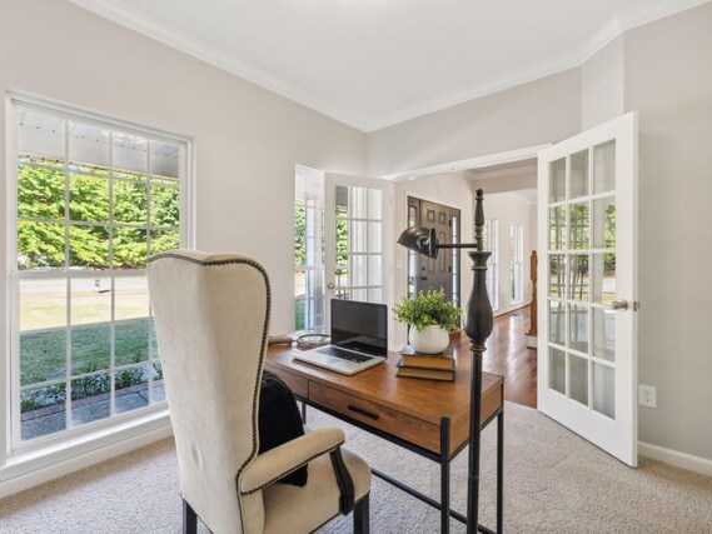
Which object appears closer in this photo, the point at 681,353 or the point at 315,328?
the point at 681,353

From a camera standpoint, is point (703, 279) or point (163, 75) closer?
point (703, 279)

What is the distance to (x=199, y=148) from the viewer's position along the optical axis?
103 inches

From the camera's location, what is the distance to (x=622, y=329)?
2111 millimetres

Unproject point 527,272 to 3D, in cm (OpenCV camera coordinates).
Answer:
(440, 13, 909)

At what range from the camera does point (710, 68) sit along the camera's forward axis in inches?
78.9

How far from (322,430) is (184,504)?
66cm

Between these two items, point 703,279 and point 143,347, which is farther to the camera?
point 143,347

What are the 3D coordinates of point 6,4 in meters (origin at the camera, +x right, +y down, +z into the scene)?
(-1.81, -1.36, 1.84)

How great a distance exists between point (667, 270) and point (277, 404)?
2396mm

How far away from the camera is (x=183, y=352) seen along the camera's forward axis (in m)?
0.98

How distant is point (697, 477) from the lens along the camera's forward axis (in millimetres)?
2009

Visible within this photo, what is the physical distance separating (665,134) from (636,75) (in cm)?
43

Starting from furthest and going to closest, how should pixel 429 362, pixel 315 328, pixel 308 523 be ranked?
1. pixel 315 328
2. pixel 429 362
3. pixel 308 523

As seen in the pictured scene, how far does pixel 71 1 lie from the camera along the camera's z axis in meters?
2.04

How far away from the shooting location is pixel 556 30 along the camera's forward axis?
7.83ft

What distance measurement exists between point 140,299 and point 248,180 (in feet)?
3.95

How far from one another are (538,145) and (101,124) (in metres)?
3.11

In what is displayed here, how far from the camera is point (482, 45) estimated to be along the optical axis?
2.56m

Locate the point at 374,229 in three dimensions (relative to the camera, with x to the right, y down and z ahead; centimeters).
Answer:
(21, -42, 394)

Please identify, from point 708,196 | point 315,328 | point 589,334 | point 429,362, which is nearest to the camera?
point 429,362

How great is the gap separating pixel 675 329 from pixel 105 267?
355cm

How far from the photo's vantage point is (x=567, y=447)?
7.55 feet
